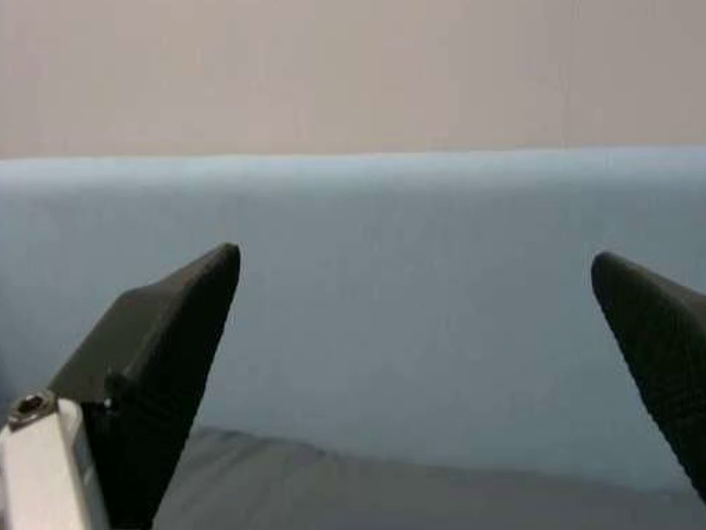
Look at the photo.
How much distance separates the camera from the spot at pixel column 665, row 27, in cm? 65.4cm, roughly.
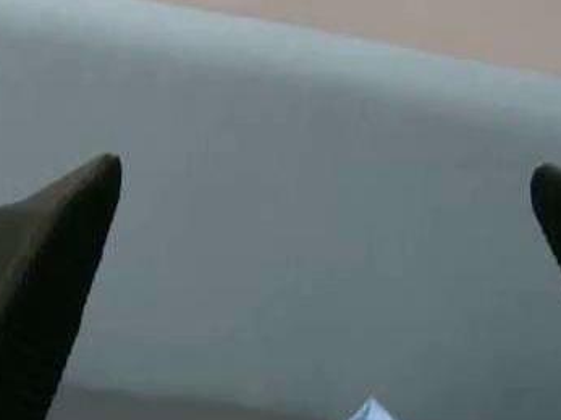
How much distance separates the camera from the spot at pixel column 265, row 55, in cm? 60.7cm, roughly.
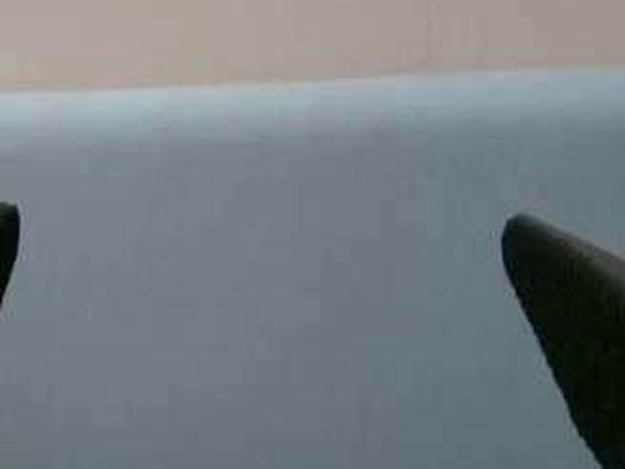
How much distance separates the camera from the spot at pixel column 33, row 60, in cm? 74.5cm, roughly.
